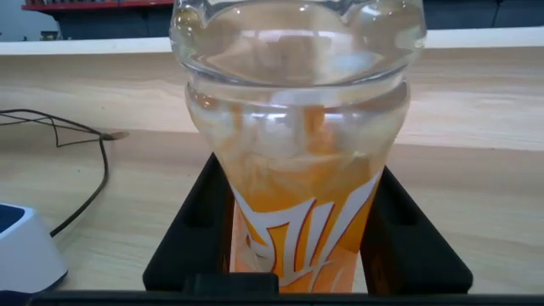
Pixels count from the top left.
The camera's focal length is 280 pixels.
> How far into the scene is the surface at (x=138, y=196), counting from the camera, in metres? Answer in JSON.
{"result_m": 0.355}
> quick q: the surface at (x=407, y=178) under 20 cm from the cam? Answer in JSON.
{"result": false}
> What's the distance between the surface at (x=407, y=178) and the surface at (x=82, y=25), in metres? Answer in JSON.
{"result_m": 2.525}
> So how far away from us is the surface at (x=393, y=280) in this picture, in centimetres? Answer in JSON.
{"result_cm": 7.1}
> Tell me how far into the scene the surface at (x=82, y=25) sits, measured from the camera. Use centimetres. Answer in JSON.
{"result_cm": 207.1}
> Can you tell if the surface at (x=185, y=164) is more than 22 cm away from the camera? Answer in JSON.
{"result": true}
